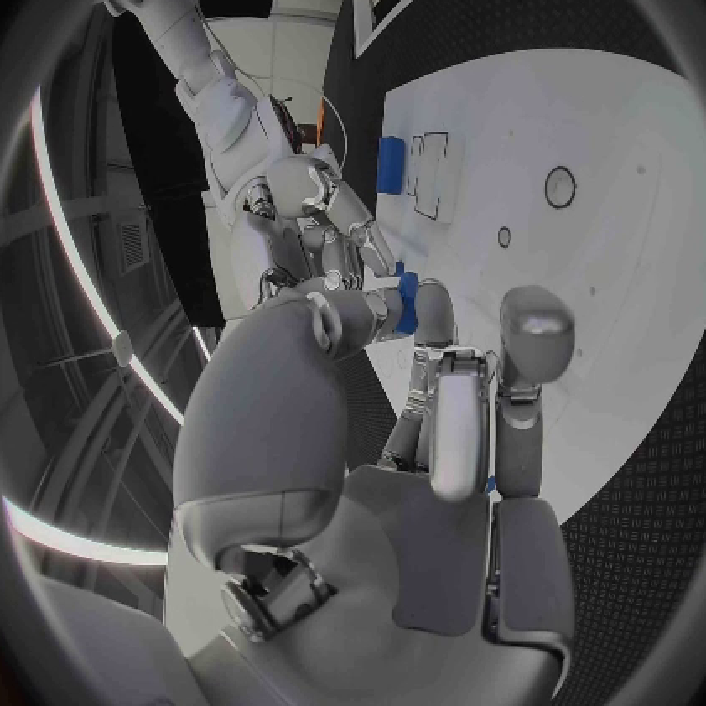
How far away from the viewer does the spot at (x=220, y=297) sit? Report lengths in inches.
58.7 inches

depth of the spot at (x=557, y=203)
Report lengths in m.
0.086 meters

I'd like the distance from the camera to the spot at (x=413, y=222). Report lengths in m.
0.238 meters

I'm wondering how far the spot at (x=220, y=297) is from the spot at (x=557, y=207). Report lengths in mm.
1794 millimeters

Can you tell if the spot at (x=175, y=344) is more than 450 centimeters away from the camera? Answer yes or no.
no

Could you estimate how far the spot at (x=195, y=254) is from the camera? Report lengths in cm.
125.4 centimeters

